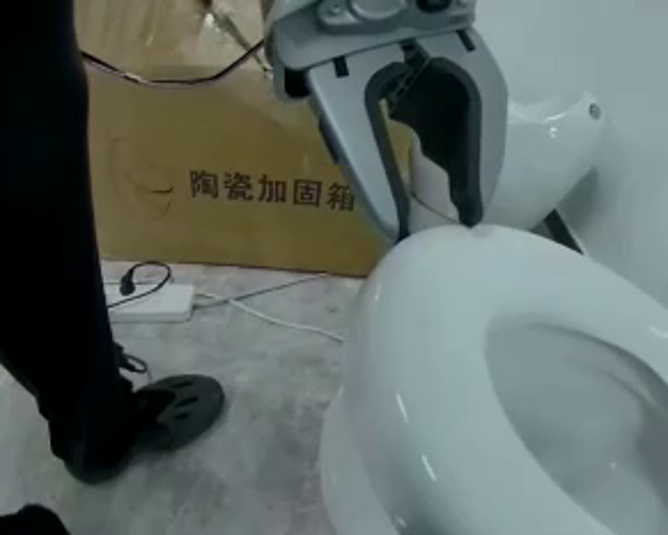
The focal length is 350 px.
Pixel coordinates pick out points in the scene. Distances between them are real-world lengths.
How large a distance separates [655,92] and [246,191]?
4.365ft

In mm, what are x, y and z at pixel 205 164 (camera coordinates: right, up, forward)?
(-270, 215, 793)

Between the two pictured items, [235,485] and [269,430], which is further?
[269,430]

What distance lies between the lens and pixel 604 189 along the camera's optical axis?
1.091m

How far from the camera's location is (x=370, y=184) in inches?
7.67

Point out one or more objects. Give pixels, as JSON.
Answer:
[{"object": "seat", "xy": [439, 373]}]

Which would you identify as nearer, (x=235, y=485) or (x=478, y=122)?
(x=478, y=122)

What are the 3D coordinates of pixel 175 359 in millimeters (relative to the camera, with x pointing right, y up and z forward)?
(-338, -170, 754)

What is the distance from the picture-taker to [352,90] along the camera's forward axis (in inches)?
7.64

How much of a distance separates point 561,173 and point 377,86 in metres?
1.096

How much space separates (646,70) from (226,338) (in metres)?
1.634

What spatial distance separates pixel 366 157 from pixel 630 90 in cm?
151.3

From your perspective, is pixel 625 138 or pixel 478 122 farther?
pixel 625 138

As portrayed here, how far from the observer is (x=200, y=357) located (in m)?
0.759

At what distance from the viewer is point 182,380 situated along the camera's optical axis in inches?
25.60

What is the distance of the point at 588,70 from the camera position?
128.3 centimetres

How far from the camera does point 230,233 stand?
89.6cm

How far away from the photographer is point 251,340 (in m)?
0.793
